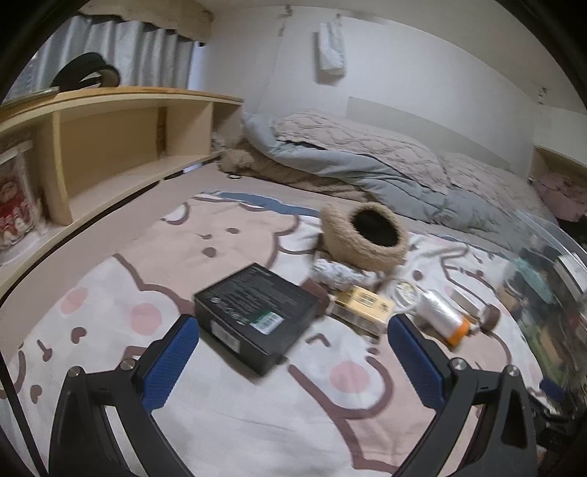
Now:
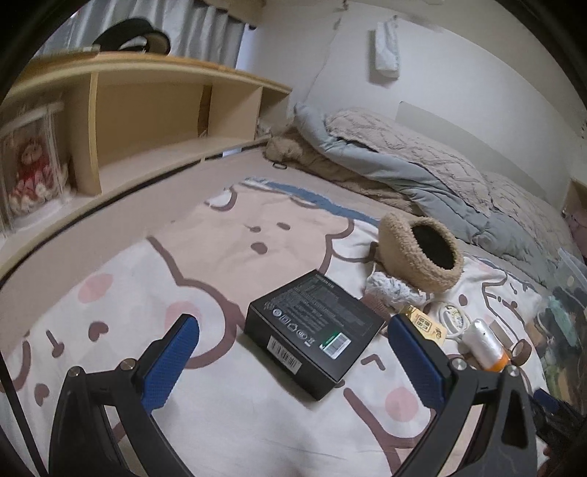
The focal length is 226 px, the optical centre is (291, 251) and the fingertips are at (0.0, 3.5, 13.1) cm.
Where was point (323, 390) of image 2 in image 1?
[266, 366]
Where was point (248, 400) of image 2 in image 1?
[199, 377]
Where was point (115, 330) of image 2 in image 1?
[92, 332]
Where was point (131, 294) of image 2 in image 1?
[103, 302]
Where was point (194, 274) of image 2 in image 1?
[153, 280]
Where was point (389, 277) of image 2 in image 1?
[332, 262]
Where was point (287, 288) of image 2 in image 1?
[226, 280]
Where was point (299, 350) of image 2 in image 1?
[235, 329]
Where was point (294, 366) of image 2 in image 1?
[234, 345]
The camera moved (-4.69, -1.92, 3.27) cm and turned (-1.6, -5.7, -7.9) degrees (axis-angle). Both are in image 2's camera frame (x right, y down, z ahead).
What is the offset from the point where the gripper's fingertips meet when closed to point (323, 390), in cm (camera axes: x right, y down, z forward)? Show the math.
Same point in image 1: (266, 366)
Lens distortion: too large to triangulate
Estimated depth ≈ 15.4 cm
Right of the camera ≈ 2.6 cm
Down from the camera ≈ 11.0 cm
From the fingertips = (right, down, depth) - fingertips = (2.6, 11.0, 15.4) - (0.0, 3.5, 13.1) = (2.6, 7.5, 2.3) cm
If I closed now, would that point be between the fingertips? no
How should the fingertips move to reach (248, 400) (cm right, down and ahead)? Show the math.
Same point in image 1: (199, 377)
Lens distortion: too large to triangulate
Estimated depth ≈ 15.2 cm
Right of the camera ≈ -3.5 cm
Down from the camera ≈ 12.0 cm
From the fingertips = (right, down, depth) - fingertips = (-3.5, 12.0, 15.2) - (0.0, 3.5, 13.1) = (-3.5, 8.5, 2.1) cm
If I closed now, would that point be between the fingertips? no
